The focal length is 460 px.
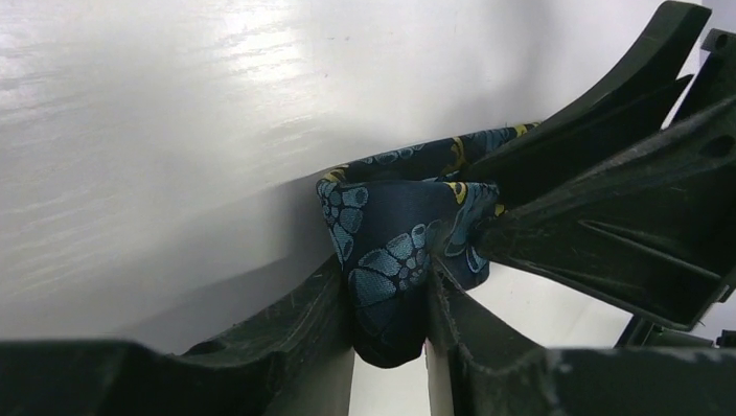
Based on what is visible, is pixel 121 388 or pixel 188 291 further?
pixel 188 291

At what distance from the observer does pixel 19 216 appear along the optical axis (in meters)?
0.099

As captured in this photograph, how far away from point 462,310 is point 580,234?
8.0cm

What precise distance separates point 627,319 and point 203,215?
45.2cm

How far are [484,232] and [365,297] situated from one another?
0.058 metres

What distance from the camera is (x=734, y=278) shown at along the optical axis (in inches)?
5.47

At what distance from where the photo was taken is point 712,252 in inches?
5.67

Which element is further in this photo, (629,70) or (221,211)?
(629,70)

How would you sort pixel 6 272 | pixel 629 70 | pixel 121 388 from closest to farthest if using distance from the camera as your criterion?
pixel 121 388
pixel 6 272
pixel 629 70

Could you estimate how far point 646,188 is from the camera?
0.139 metres

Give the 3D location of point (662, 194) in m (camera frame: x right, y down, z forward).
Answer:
(0.097, -0.004, 0.142)

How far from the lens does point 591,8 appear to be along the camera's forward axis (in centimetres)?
30.0

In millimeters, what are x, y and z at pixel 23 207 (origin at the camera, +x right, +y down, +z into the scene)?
(-72, 0, 100)

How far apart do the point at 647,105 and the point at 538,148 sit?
0.048 metres

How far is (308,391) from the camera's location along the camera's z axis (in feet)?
0.261

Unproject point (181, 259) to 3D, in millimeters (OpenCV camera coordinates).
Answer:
(-49, 14, 123)

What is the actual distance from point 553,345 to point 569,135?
0.592 feet

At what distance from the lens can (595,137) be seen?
18.6 centimetres

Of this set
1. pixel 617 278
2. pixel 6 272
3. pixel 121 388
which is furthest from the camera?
pixel 617 278

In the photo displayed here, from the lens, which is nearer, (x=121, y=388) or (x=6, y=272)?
(x=121, y=388)

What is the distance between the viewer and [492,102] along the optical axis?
22.3cm

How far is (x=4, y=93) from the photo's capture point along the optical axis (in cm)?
9.6
